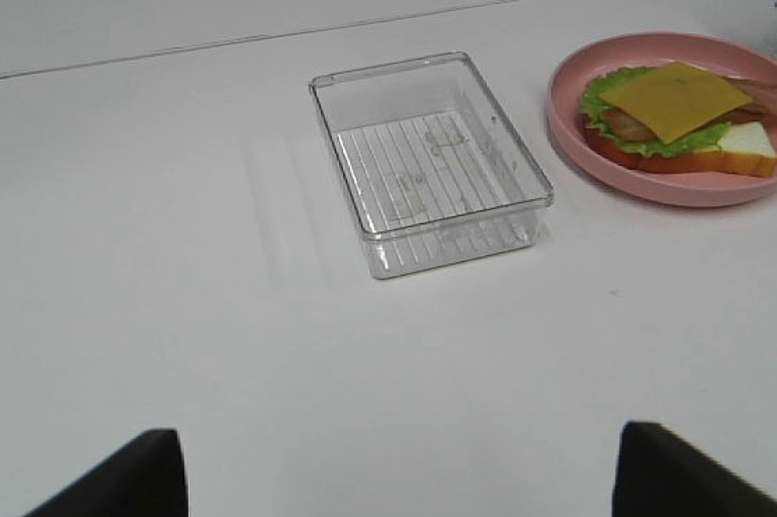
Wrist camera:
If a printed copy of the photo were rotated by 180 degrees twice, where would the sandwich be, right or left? Right
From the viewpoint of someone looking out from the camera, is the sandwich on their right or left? Right
